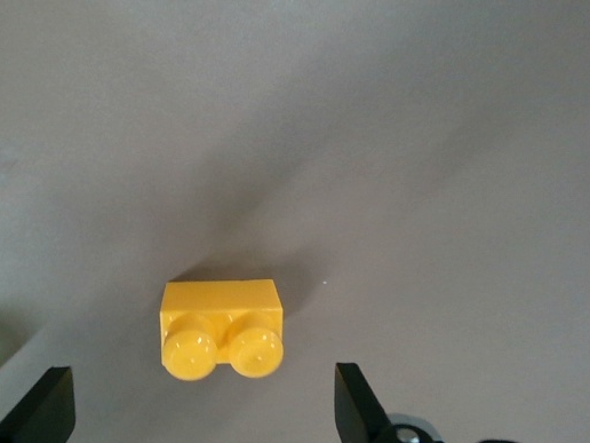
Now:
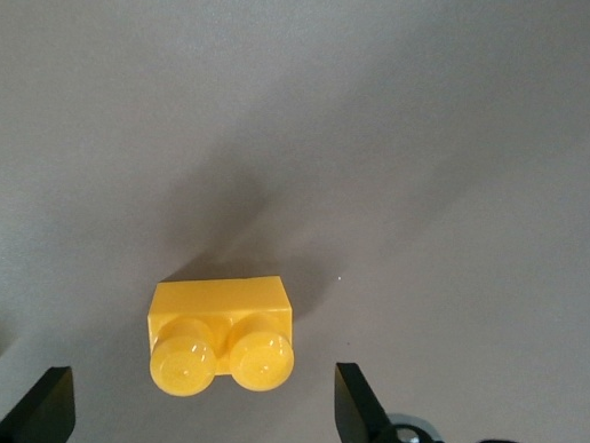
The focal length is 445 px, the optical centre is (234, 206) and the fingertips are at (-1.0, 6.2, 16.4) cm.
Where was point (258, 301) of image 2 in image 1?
[254, 301]
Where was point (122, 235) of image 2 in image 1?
[137, 239]
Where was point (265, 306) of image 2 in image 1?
[260, 306]
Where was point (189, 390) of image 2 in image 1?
[194, 375]
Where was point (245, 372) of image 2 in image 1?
[242, 361]
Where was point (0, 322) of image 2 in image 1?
[27, 312]
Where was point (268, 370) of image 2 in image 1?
[261, 360]
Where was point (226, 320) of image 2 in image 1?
[226, 317]
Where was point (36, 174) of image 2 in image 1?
[63, 185]
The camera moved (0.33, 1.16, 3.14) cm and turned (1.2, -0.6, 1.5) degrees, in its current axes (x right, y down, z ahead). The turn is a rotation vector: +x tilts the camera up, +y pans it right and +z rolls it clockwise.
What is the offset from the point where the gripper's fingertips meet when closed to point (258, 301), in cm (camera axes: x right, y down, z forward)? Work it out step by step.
Same point in image 1: (254, 301)
Lens distortion: small
With the camera's turn undone = (254, 301) rotated by (-1.2, 0.6, -1.5) degrees = (261, 310)
Parallax in y = 310 − 301 = 9 px, too small to triangulate
Estimated depth ≈ 20.0 cm
Right of the camera = (x − centre x) × depth / focal length = (258 − 234) × 20.0 / 445 = 1.1 cm
Down from the camera = (y − centre y) × depth / focal length = (301 − 206) × 20.0 / 445 = 4.3 cm
From the fingertips = (right, down, depth) − fingertips = (1.1, 4.3, 20.0) − (-1.0, 6.2, 16.4) = (2.1, -1.9, 3.6) cm
If I closed now, would that point be between the fingertips? no
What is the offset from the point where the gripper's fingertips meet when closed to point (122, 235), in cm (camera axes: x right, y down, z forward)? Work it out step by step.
Same point in image 1: (137, 239)
Lens distortion: small
With the camera's turn undone = (137, 239) rotated by (-1.2, 0.6, -1.5) degrees = (143, 251)
Parallax in x = 143 − 122 = 21 px
Pixels from centre = 143 − 234 = -91 px
Depth = (focal length × move right − pixels from centre × move ahead) / parallax = (445 × 0.33 − (-91) × 3.14) / 21 = (146.85 − (-285.74)) / 21 = 432.59 / 21 = 20.6 cm
Right of the camera = (x − centre x) × depth / focal length = (122 − 234) × 20.6 / 445 = -5.2 cm
Down from the camera = (y − centre y) × depth / focal length = (235 − 206) × 20.6 / 445 = 1.3 cm
From the fingertips = (right, down, depth) − fingertips = (-5.2, 1.3, 20.6) − (-1.0, 6.2, 16.4) = (-4.2, -4.9, 4.2) cm
If I closed now, would that point be between the fingertips? no
